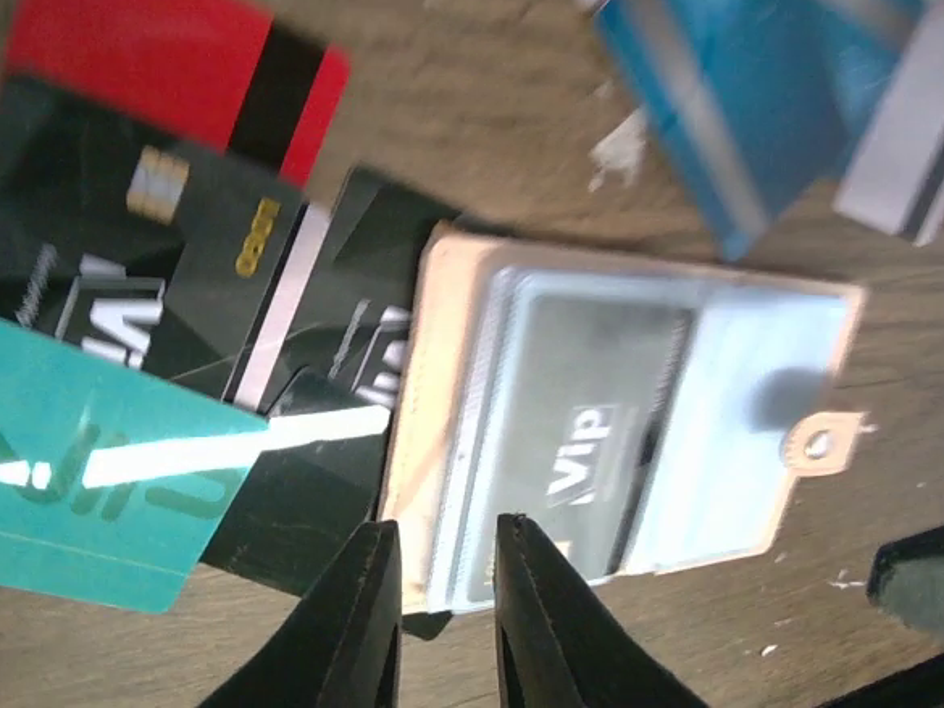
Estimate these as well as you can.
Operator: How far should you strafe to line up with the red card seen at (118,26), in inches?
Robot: Left by 2.3 inches.
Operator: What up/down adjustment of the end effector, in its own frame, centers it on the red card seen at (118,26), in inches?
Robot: Up by 2.9 inches.
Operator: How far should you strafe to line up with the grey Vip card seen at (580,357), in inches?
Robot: Right by 1.3 inches.
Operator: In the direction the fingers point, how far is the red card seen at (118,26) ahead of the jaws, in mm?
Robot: 49 millimetres.
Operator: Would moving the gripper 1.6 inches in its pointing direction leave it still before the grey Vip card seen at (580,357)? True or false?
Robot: True.
